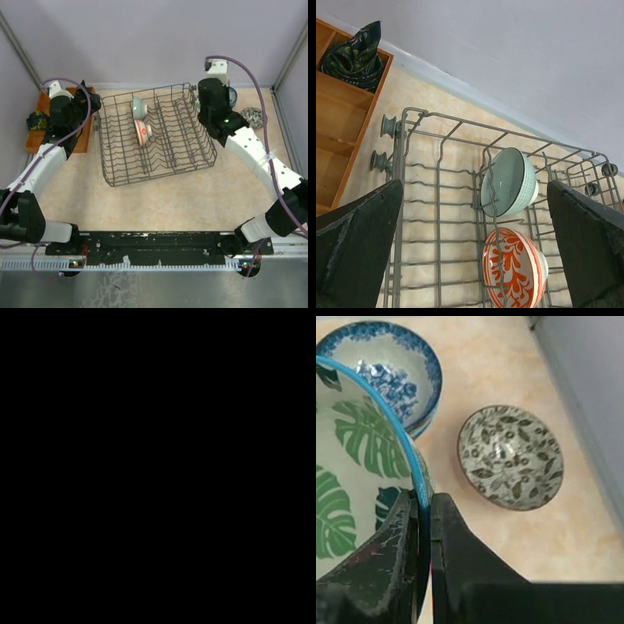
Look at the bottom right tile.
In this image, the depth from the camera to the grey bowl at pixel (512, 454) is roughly 0.521 meters.
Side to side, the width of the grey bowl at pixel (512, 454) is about 0.119 meters.
